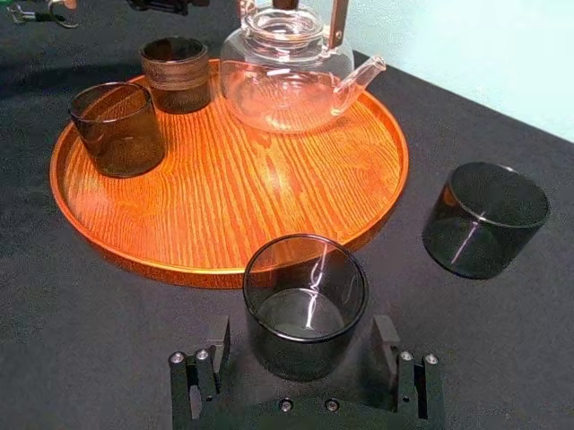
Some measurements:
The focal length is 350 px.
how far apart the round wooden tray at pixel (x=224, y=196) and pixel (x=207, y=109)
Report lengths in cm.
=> 14.7 centimetres
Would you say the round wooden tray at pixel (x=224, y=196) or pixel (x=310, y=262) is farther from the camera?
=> the round wooden tray at pixel (x=224, y=196)
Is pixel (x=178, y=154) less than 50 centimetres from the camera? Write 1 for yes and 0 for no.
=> 1
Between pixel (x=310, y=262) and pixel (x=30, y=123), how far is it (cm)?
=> 35.8 centimetres
